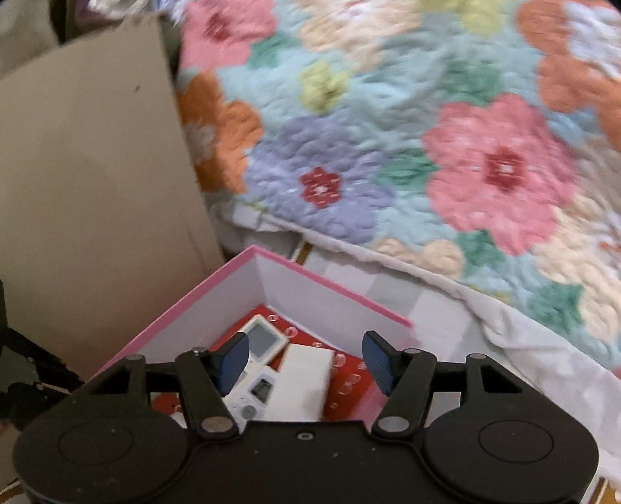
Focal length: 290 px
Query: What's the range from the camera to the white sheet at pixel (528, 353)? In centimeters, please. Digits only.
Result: 23.0
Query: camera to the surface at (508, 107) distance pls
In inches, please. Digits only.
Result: 8.2
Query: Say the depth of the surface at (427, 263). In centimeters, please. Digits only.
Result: 30.1
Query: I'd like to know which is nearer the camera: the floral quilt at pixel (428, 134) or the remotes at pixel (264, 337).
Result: floral quilt
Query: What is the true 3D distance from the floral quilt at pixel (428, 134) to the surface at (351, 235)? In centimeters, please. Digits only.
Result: 13.8
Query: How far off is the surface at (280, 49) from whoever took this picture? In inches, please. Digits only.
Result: 10.7
